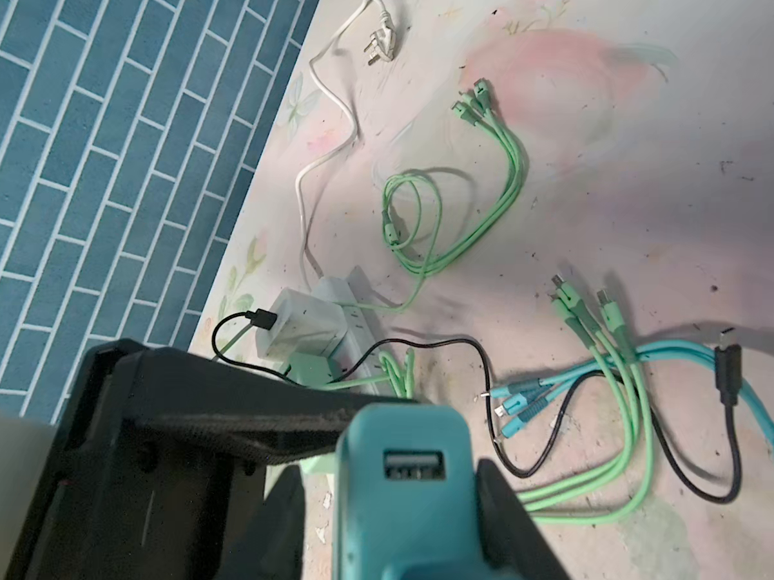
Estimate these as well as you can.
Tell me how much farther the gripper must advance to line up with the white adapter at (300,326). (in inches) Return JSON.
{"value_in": 9}

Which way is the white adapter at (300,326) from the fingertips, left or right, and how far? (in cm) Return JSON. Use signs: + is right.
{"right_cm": -6}

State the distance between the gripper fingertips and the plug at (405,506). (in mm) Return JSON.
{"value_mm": 15}

